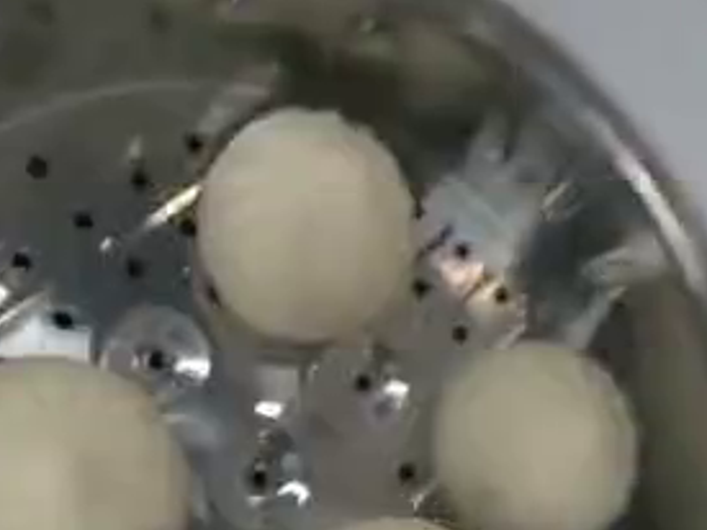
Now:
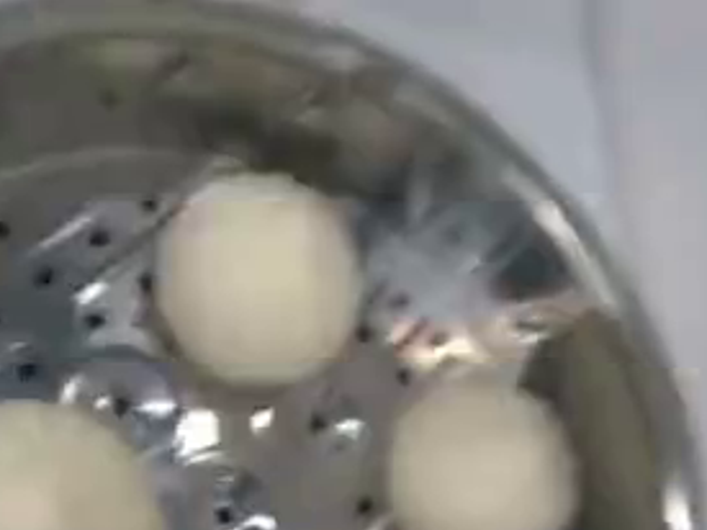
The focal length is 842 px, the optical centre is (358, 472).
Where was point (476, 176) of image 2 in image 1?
[549, 113]
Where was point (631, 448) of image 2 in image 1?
[701, 425]
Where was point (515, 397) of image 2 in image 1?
[577, 360]
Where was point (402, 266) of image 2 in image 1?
[467, 212]
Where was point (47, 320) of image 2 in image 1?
[84, 266]
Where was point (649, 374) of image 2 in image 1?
out of view
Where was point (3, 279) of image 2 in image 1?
[41, 221]
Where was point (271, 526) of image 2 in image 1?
[306, 493]
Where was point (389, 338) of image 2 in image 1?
[447, 291]
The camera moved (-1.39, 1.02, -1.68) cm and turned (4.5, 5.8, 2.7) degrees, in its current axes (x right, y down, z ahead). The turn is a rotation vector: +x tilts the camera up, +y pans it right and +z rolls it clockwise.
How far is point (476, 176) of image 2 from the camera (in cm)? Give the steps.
In image 1: (549, 113)
Lens distortion: small
With the camera's turn undone = (549, 113) rotated by (-4.5, -5.8, -2.7) degrees = (442, 188)
Parallax in x = 442 - 476 = -34 px
Pixels from centre = 442 - 358 = 84 px
Depth = (focal length * move right - pixels from centre * move ahead) / parallax = (842 * (-1.39) - 84 * (-1.68)) / (-34) = (-1170.38 - (-141.12)) / (-34) = -1029.26 / (-34) = 30.3 cm
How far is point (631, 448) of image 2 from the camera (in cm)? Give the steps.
In image 1: (701, 425)
Lens distortion: small
With the camera's turn undone = (701, 425) rotated by (-4.5, -5.8, -2.7) degrees = (604, 478)
Parallax in y = 478 - 448 = 30 px
Pixels from centre = 478 - 472 = 6 px
Depth = (focal length * move down - pixels from centre * move ahead) / parallax = (842 * 1.02 - 6 * (-1.68)) / 30 = (858.84 - (-10.08)) / 30 = 868.92 / 30 = 29.0 cm
